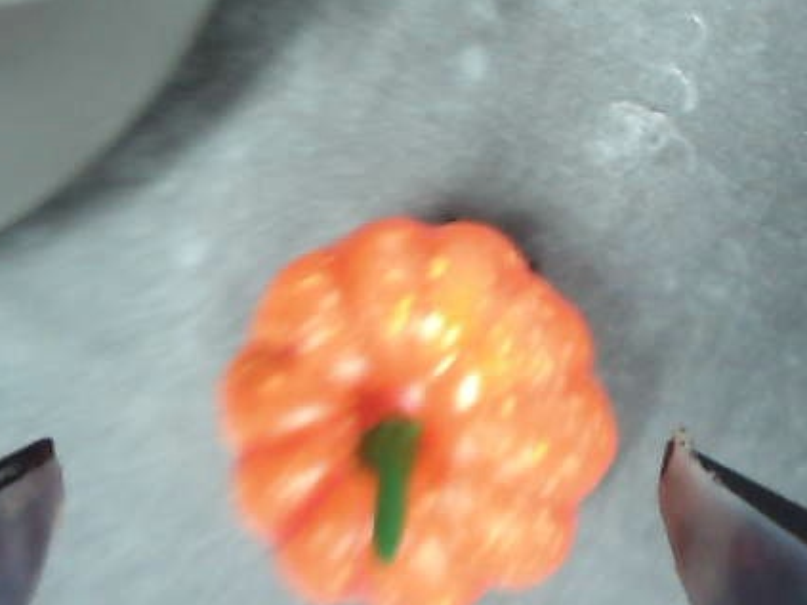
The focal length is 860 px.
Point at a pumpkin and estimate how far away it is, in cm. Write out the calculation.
Location: (420, 417)
Opposite edges: (235, 499), (592, 342)
Size in pixels = √((592 - 235)² + (499 - 342)²) = 390 px
Physical size ≈ 7.8 cm
Depth = focal length × physical size / size in pixels = 860 × 7.8 / 390 = 17.2 cm
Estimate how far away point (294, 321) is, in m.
0.17
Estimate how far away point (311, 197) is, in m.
0.22
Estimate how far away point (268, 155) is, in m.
0.23
